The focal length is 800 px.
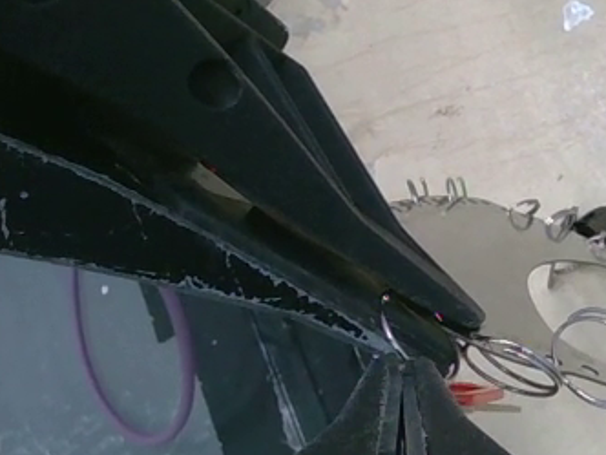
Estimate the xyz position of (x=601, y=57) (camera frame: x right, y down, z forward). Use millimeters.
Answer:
(156, -89, 395)

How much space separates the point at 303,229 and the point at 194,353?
0.356 m

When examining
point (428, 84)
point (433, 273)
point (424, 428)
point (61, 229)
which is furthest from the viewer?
point (428, 84)

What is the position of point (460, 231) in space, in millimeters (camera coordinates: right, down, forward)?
(42, 1, 206)

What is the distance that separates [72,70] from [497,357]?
104 millimetres

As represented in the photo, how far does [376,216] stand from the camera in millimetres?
174

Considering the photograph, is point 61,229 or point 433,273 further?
point 433,273

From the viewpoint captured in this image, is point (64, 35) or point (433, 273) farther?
point (433, 273)

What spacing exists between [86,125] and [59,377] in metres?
0.438

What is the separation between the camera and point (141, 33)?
12.1 centimetres

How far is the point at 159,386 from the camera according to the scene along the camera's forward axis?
19.62 inches

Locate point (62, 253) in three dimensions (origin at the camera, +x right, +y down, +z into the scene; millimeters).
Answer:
(-38, 4, 135)

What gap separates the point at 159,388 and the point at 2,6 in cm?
41.3

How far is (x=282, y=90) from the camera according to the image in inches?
6.60

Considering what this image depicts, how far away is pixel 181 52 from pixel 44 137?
0.025m

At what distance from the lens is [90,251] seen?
0.446ft

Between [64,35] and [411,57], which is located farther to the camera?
[411,57]

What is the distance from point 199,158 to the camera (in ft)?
0.446

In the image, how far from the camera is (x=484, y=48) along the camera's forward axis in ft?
1.413

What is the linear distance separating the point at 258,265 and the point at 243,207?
0.013m

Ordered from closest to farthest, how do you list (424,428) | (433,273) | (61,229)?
1. (424,428)
2. (61,229)
3. (433,273)

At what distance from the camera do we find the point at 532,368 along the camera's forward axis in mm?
170

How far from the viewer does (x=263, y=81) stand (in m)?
0.167
